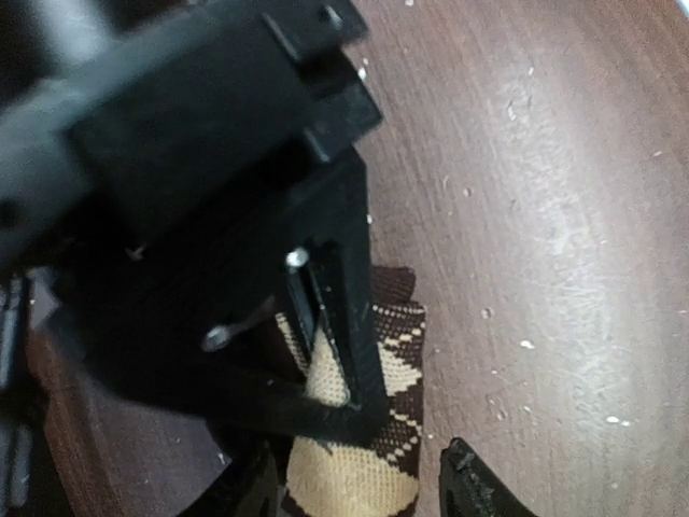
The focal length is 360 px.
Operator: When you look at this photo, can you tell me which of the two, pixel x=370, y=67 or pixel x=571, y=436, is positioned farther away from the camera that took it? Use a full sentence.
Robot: Looking at pixel x=370, y=67 and pixel x=571, y=436, the one further back is pixel x=370, y=67.
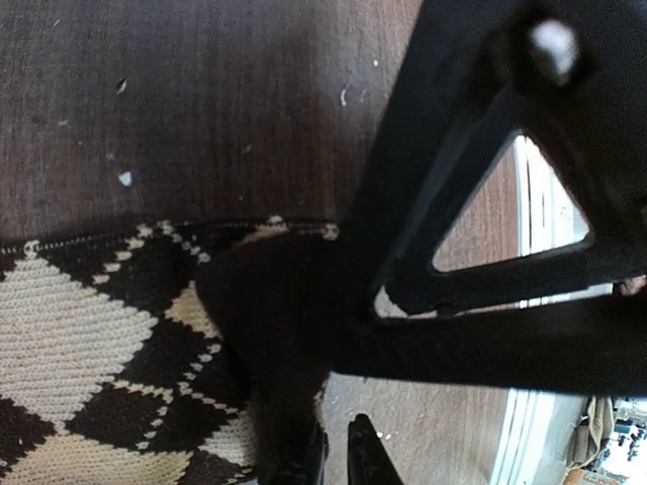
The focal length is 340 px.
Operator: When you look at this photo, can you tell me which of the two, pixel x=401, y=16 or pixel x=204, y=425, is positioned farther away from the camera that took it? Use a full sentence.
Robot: Looking at pixel x=401, y=16 and pixel x=204, y=425, the one further back is pixel x=401, y=16.
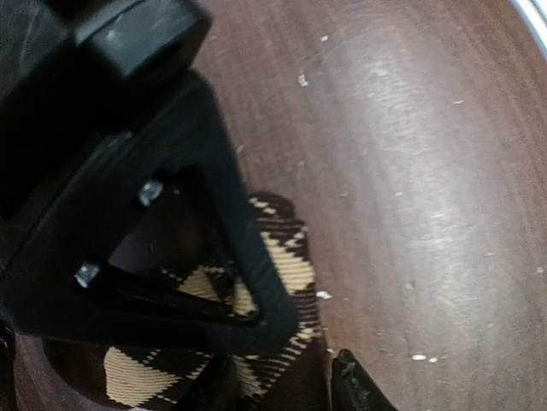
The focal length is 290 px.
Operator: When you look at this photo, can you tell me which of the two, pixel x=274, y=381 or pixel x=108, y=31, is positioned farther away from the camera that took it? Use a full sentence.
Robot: Looking at pixel x=274, y=381 and pixel x=108, y=31, the one further back is pixel x=274, y=381.
